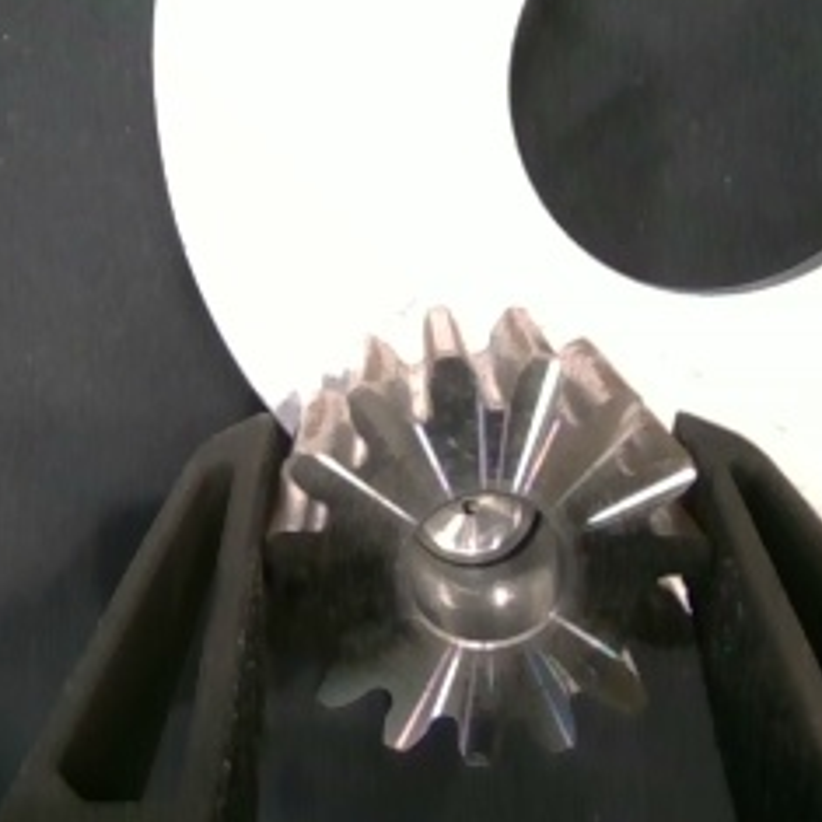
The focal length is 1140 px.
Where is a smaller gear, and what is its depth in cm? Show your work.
Pixel: (484, 484)
Endpoints: (286, 479), (651, 588)
Size in the image = √((651 − 286)² + (588 − 479)²) = 381 px
Real size ≈ 3.5 cm
Depth = focal length × real size / size in the image = 1140 × 3.5 / 381 = 10.5 cm
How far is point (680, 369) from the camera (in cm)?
14.3
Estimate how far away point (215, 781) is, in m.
0.077
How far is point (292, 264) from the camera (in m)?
0.146
